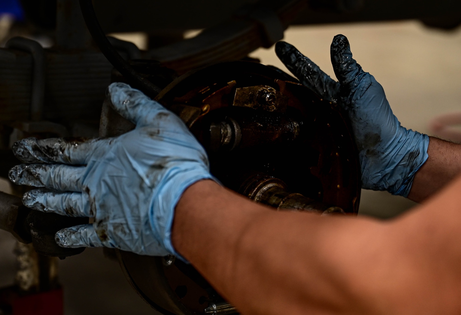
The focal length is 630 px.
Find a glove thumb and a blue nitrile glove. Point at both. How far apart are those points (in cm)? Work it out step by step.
Glove thumb: at (344, 65), depth ≈ 81.8 cm
Blue nitrile glove: at (115, 178), depth ≈ 61.9 cm
Gap in the image plane ≈ 29.5 cm
Depth gap = 81.8 - 61.9 = 19.9 cm
Straight-line distance = √(gap in the image plane² + depth gap²) = √(29.5² + 19.9²) = 35.6 cm
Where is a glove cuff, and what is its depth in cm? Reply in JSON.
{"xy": [172, 200], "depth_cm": 58.3}
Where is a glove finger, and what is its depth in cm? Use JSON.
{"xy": [57, 149], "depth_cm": 65.9}
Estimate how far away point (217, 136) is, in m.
0.671
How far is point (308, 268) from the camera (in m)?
0.505
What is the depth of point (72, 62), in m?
0.870
